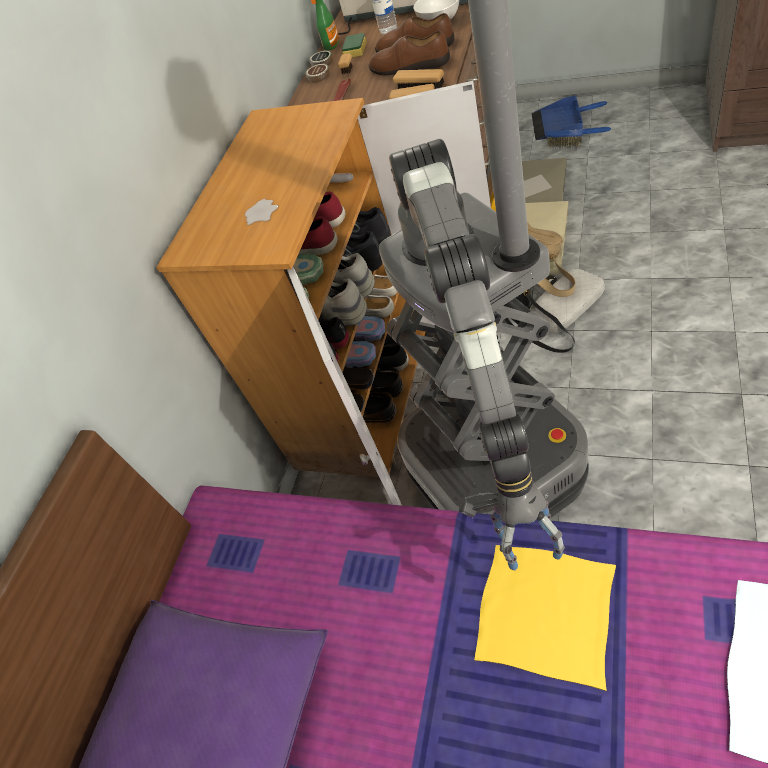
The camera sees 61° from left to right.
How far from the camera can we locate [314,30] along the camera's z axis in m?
2.271

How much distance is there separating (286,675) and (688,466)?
1.325m

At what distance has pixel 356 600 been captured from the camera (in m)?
1.396

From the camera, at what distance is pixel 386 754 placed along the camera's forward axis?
3.952 ft

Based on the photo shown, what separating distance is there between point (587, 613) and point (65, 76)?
1.441 meters

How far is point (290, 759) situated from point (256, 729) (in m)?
0.133

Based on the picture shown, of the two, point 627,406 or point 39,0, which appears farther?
point 627,406

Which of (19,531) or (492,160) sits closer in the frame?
(492,160)

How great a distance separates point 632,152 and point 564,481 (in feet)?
5.889

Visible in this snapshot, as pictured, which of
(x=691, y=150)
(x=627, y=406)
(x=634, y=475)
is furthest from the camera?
(x=691, y=150)

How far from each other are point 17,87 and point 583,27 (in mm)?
2673

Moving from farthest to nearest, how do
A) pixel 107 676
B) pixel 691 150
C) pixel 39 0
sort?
pixel 691 150, pixel 107 676, pixel 39 0

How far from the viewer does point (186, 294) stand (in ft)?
5.129

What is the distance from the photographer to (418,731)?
1212 millimetres

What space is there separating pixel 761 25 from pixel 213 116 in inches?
77.78

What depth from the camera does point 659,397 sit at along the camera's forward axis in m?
2.098

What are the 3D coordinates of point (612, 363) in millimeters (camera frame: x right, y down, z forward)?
(774, -69, 2222)

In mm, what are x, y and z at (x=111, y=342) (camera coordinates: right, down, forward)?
(-582, -89, 1401)

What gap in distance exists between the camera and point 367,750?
121.3cm

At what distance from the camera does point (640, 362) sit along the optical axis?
2197mm

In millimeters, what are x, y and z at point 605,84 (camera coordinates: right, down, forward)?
(1078, -1458, 3194)

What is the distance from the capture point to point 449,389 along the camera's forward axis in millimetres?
1421
